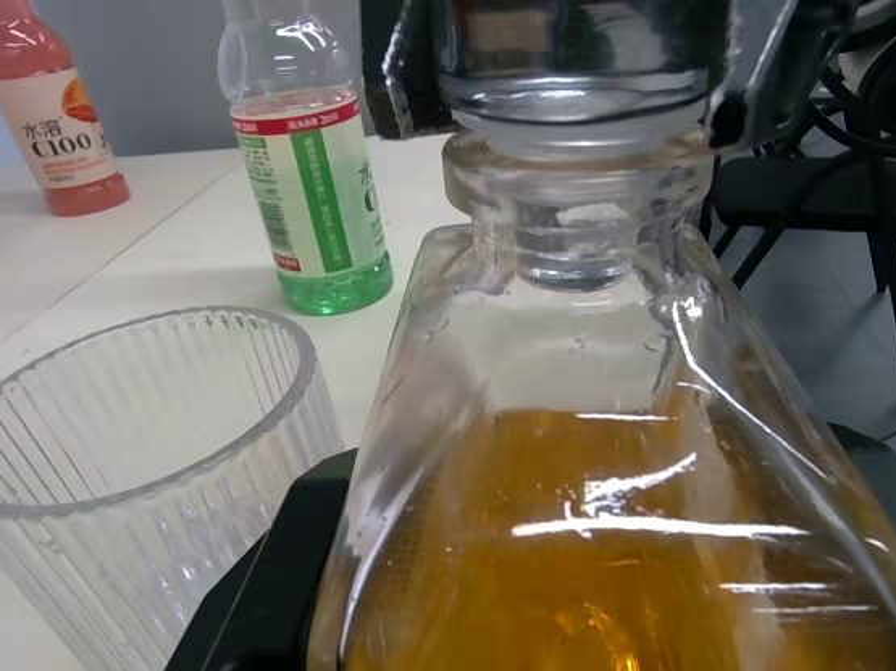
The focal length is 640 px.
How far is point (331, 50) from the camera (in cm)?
29.8
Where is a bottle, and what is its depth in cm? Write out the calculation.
Position in the image: (284, 76)
Opposite edges: (248, 164), (364, 136)
Size in the image = sqrt((364 - 248)^2 + (164 - 136)^2) = 119 px
True size: about 5.8 cm
Depth = focal length * true size / size in the image = 640 * 5.8 / 119 = 31.2 cm
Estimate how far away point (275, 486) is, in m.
0.118
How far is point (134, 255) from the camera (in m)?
0.436
